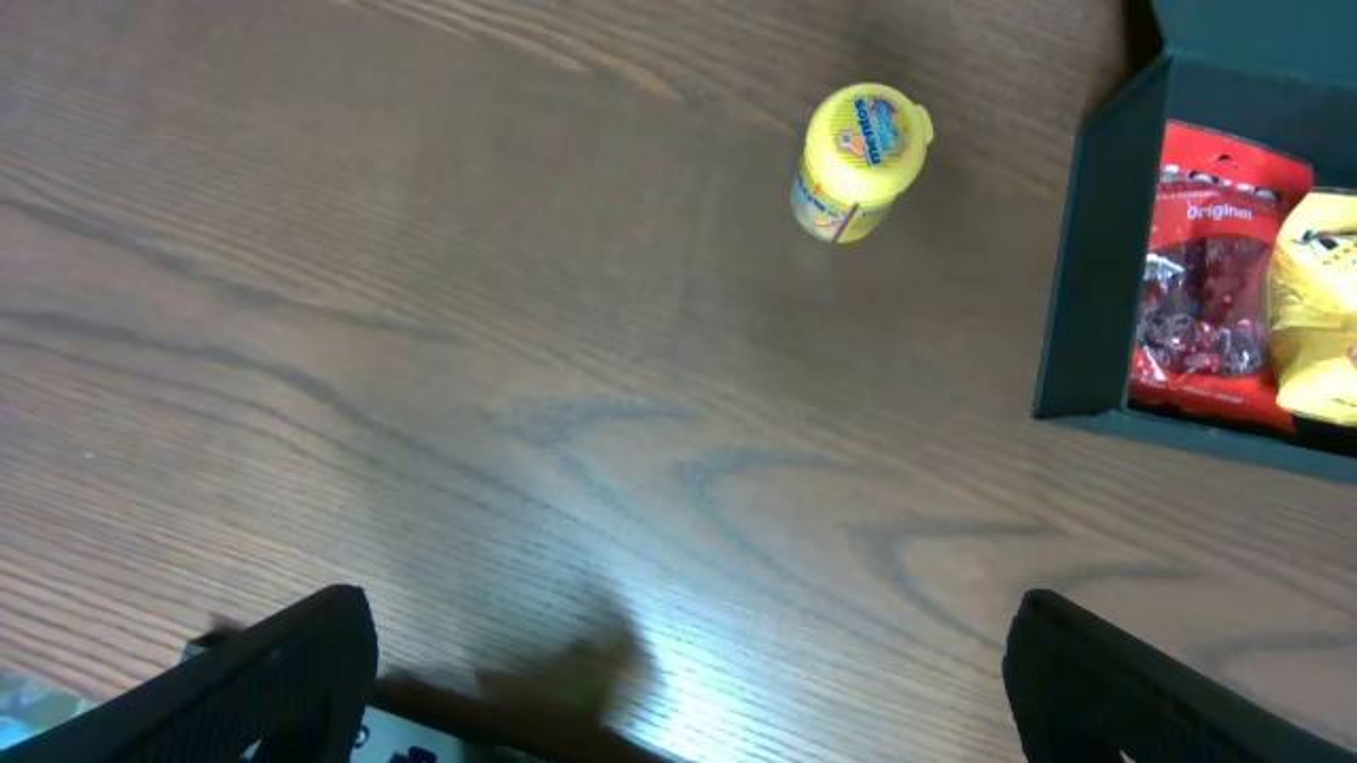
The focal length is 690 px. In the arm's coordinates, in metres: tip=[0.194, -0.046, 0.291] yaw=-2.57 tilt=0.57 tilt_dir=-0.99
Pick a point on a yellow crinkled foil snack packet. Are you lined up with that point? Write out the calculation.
Yellow crinkled foil snack packet: at (1311, 278)
Where the gripper would land: (683, 499)
Gap right in the picture ≈ 0.334 m
Gap up in the picture ≈ 0.119 m
Picture right, in the arm's axes = (cos(yaw), sin(yaw)) = (cos(-2.57), sin(-2.57)) = (-0.841, -0.541)
Picture up, in the arm's axes = (-sin(yaw), cos(yaw)) = (0.541, -0.841)
Move = gap right × picture right + gap up × picture up = 0.334 × (-0.841, -0.541) + 0.119 × (0.541, -0.841) = (-0.217, -0.281) m
New position = tip + move = (0.194, -0.046) + (-0.217, -0.281) = (-0.023, -0.327) m
Length of the move = √((-0.217)² + (-0.281)²) = 0.355 m
Lined up (within 0.02 m)? 0.355 ≥ 0.02, so no
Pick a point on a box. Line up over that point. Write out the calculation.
Box: at (1252, 75)
Where the gripper would land: (683, 499)
Gap right in the picture ≈ 0.271 m
Gap up in the picture ≈ 0.206 m
Picture right, in the arm's axes = (cos(yaw), sin(yaw)) = (cos(-2.57), sin(-2.57)) = (-0.841, -0.541)
Picture up, in the arm's axes = (-sin(yaw), cos(yaw)) = (0.541, -0.841)
Move = gap right × picture right + gap up × picture up = 0.271 × (-0.841, -0.541) + 0.206 × (0.541, -0.841) = (-0.116, -0.320) m
New position = tip + move = (0.194, -0.046) + (-0.116, -0.320) = (0.078, -0.366) m
Length of the move = √((-0.116)² + (-0.320)²) = 0.340 m
Lined up before moving (within 0.02 m)? 0.340 ≥ 0.02, so no
